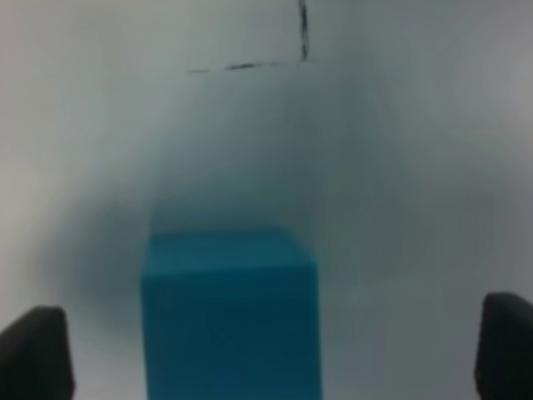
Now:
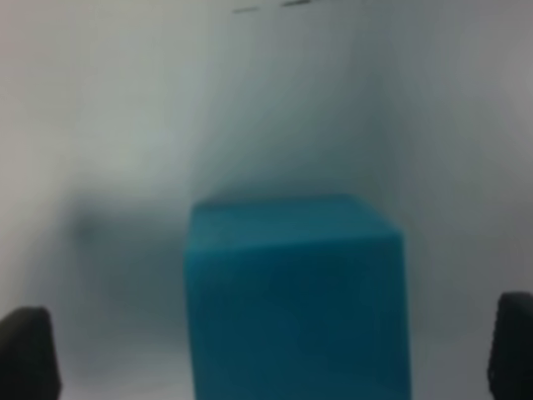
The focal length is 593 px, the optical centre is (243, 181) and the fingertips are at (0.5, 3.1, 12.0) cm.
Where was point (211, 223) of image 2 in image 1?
[164, 250]
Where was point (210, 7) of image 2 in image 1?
[169, 69]
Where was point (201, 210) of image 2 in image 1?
[157, 239]
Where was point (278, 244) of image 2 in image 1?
[219, 271]
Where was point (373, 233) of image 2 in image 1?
[293, 263]
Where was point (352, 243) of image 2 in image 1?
[280, 271]
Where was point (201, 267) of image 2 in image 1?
[155, 287]
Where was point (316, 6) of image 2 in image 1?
[257, 70]
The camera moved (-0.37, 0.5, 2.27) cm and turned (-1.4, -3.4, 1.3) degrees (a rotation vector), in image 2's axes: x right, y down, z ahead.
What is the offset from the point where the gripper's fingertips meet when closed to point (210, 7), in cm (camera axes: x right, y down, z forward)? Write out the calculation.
Same point in image 1: (169, 69)
Lens distortion: small
Corrected for the turn = (169, 69) rotated by (1.4, 3.4, -1.3) degrees = (202, 56)
Disparity in y = 56 - 7 = 49 px
Pixels from centre = 56 - 181 = -125 px
Depth = (focal length * move down - pixels from centre * move ahead) / disparity = (593 * 0.5 - (-125) * 2.27) / 49 = (296.5 - (-283.75)) / 49 = 580.25 / 49 = 11.8 cm
Right of the camera = (x - centre x) * depth / focal length = (210 - 243) * 11.8 / 593 = -0.7 cm
Down from the camera = (y - centre y) * depth / focal length = (7 - 181) * 11.8 / 593 = -3.5 cm
From the fingertips = (right, down, depth) - fingertips = (-0.7, -3.5, 11.8) - (0.5, 3.1, 12.0) = (-1.2, -6.6, -0.2) cm
Is that point where the fingertips would close? no
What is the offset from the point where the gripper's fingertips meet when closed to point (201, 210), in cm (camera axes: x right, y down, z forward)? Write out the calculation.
Same point in image 1: (157, 239)
Lens distortion: small, but the parallax is too slight for a reliable depth
Estimated depth: about 13.2 cm
Right of the camera = (x - centre x) * depth / focal length = (201 - 243) * 13.2 / 593 = -0.9 cm
Down from the camera = (y - centre y) * depth / focal length = (210 - 181) * 13.2 / 593 = 0.6 cm
From the fingertips = (right, down, depth) - fingertips = (-0.9, 0.6, 13.2) - (0.5, 3.1, 12.0) = (-1.4, -2.5, 1.2) cm
Is that point where the fingertips would close? no
